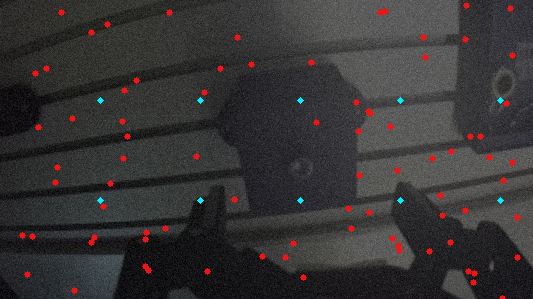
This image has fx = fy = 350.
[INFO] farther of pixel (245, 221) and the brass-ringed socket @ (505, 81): pixel (245, 221)
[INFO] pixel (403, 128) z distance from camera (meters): 0.287
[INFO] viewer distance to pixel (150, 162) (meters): 0.301
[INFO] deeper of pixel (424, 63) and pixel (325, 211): pixel (325, 211)
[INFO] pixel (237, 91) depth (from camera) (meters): 0.233
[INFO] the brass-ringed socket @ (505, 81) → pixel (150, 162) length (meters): 0.324
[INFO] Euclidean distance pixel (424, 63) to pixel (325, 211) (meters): 0.167
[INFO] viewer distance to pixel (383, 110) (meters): 0.279
